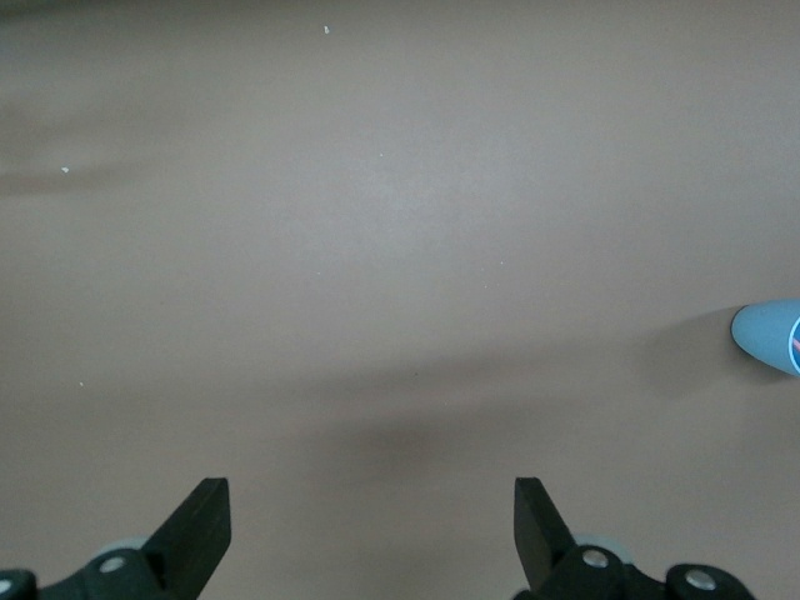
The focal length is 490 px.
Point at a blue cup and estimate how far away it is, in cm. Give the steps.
Position in the image: (765, 331)
Opposite edges: (765, 303), (765, 363)
Size in the image = 363 - 303 = 60 px
Physical size ~ 6.1 cm
Depth = focal length * physical size / size in the image = 490 * 6.1 / 60 = 49.8 cm
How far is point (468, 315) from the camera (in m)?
0.539
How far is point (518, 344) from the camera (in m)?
0.540
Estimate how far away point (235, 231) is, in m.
0.540
